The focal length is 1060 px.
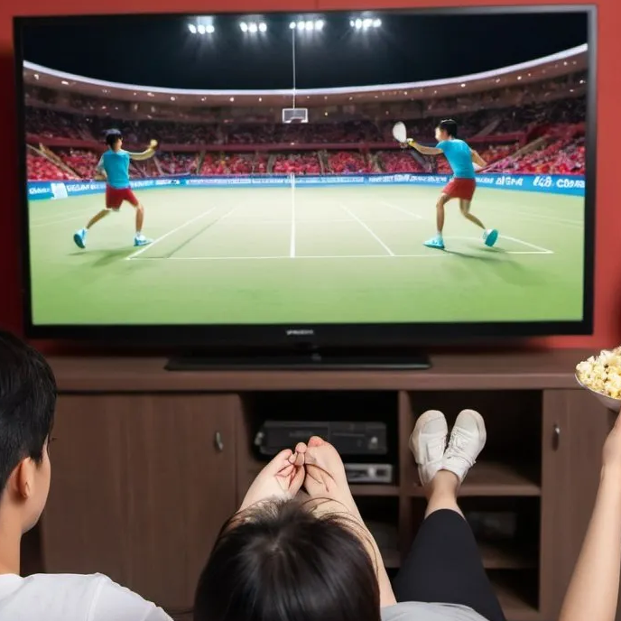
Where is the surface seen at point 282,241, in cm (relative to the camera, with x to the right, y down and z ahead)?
(-9, -22, 341)

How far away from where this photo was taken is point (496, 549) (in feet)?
10.8

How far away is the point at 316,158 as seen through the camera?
3.37 meters

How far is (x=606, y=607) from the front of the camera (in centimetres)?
160

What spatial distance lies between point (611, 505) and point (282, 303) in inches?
71.2

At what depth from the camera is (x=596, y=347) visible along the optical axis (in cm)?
358

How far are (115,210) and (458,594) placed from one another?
1923mm

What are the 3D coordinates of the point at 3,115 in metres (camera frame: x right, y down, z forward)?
(-1.04, -0.66, 3.61)

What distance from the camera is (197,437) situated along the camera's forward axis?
126 inches

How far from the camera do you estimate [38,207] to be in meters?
3.40

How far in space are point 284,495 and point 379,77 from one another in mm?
1745

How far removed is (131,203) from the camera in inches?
135

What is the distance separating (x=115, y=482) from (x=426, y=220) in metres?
1.26

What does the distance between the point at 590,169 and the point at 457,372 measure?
742 mm

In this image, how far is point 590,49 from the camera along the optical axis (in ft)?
10.7

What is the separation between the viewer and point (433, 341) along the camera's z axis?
3.40 meters

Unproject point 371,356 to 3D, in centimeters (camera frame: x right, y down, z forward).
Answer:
(20, 15, 348)

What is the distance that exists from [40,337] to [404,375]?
119 centimetres
